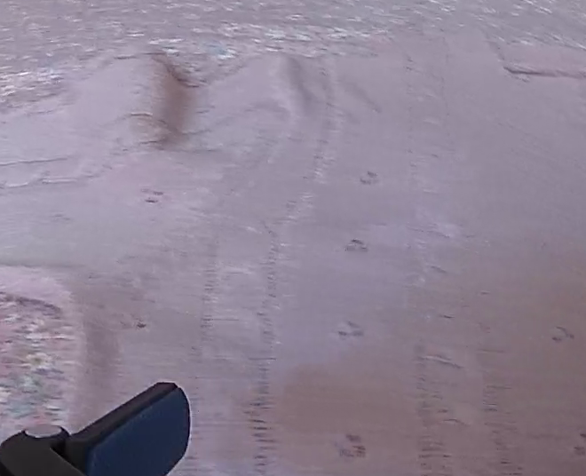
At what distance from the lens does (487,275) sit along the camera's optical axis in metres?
0.252

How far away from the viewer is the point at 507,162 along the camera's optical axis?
307 mm

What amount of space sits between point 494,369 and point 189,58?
298mm

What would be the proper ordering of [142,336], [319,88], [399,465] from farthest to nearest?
1. [319,88]
2. [142,336]
3. [399,465]

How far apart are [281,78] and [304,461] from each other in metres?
0.247

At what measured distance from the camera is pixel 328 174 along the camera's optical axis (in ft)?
1.029

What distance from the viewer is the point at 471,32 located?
42.3cm

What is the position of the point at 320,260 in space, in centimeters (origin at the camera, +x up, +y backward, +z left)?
(-0.9, -26.9, -1.1)

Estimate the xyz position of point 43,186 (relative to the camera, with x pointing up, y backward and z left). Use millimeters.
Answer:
(26, -333, 132)

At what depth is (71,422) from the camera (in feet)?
0.717

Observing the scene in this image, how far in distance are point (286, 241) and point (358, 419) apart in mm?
93

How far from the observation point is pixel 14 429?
221 mm

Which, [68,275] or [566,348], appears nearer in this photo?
[566,348]

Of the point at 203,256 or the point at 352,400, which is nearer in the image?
the point at 352,400

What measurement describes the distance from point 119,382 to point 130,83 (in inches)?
7.02

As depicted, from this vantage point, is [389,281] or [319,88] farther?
[319,88]

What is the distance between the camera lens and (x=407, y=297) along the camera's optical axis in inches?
9.78

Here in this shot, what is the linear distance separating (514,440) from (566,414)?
20mm

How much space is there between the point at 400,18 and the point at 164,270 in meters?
0.274

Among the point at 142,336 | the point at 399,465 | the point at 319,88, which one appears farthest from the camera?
the point at 319,88

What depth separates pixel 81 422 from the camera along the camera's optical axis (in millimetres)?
217

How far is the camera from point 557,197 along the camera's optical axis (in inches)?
11.13

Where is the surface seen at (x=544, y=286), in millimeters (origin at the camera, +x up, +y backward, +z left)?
(-19, -244, -96)
